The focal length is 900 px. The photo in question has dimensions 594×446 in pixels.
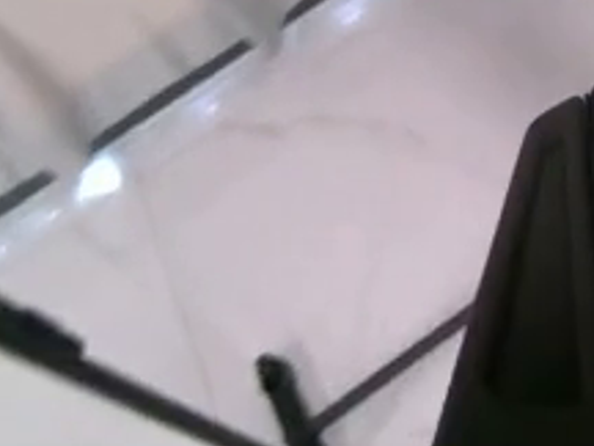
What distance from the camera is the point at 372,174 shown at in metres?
1.373

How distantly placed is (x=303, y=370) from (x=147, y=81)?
0.636 meters

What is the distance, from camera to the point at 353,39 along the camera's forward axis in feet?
5.016

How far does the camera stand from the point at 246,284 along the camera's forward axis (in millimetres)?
1392

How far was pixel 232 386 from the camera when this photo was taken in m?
1.319

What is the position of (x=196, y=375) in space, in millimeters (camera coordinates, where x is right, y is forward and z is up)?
(-129, 1358, -213)

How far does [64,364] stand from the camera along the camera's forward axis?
830 millimetres

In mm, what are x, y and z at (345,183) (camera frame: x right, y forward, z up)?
(79, 1391, 61)

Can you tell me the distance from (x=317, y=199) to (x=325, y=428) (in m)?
0.357

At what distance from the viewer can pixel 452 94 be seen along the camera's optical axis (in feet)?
4.494

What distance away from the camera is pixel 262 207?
144.8 cm

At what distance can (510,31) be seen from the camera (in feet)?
4.495

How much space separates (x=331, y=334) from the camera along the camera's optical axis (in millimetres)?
1274

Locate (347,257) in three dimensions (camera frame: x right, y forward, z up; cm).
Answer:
(8.0, 132.4, -4.9)
